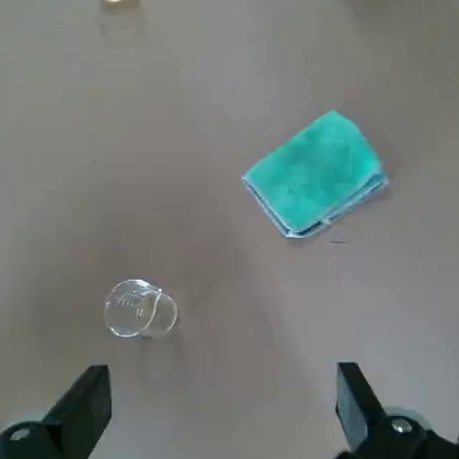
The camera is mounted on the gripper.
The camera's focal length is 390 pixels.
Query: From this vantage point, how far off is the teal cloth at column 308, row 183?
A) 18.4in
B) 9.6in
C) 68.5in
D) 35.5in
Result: A) 18.4in
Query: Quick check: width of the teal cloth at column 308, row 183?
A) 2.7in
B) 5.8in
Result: B) 5.8in
